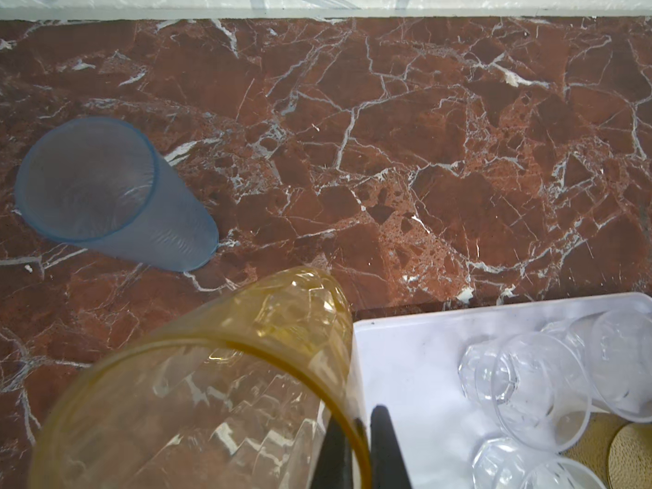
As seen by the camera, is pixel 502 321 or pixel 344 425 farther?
pixel 502 321

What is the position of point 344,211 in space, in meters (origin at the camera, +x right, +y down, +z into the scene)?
(0.024, -0.035, 0.363)

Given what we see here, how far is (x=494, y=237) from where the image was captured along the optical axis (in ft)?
1.143

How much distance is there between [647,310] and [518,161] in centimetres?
21.9

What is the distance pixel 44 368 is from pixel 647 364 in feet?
1.866

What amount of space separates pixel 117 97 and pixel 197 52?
0.106m

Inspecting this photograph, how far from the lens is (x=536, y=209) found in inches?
13.98

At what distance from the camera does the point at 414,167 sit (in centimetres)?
37.4

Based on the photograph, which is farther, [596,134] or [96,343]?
[596,134]

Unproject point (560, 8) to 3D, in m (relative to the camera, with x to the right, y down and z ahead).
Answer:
(0.369, -0.347, 0.445)

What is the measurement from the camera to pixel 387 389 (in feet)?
1.019

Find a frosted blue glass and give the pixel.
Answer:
[114, 191]

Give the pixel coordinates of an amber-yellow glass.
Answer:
[195,405]

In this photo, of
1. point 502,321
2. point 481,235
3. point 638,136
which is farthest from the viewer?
point 638,136

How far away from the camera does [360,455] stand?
0.240ft

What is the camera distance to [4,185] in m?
0.383

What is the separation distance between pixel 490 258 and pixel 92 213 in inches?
14.92

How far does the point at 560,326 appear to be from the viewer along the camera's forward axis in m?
0.316

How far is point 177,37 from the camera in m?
0.427
